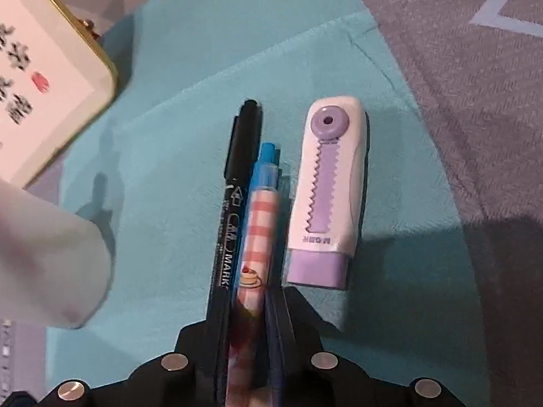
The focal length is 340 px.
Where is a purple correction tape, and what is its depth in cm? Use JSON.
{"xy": [329, 195], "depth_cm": 12.0}
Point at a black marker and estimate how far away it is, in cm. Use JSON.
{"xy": [235, 191], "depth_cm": 15.0}
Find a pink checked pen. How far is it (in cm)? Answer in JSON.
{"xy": [248, 250], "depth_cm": 12.8}
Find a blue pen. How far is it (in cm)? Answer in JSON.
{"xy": [268, 158], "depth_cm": 14.7}
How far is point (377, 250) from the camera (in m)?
0.117
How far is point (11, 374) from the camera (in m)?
0.211
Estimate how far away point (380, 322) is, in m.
0.108
